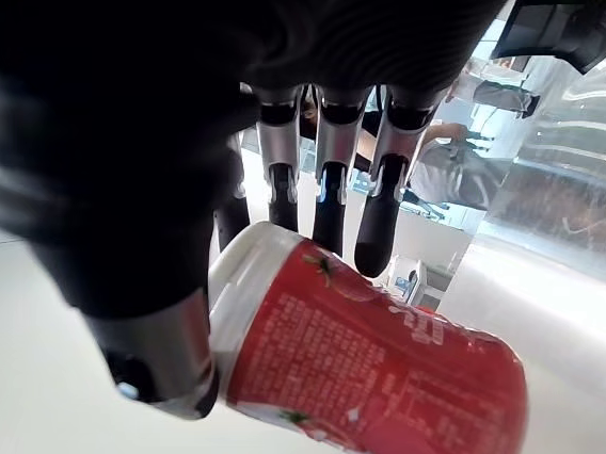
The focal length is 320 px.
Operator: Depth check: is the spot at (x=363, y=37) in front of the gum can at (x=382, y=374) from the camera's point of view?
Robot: yep
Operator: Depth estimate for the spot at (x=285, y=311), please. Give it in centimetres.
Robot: 9.1 cm
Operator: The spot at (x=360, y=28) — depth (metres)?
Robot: 0.068 m
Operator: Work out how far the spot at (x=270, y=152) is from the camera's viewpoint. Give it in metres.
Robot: 0.145 m
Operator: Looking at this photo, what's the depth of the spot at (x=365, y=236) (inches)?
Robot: 5.9 in
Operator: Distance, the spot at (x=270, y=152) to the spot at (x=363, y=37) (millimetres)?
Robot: 81 mm
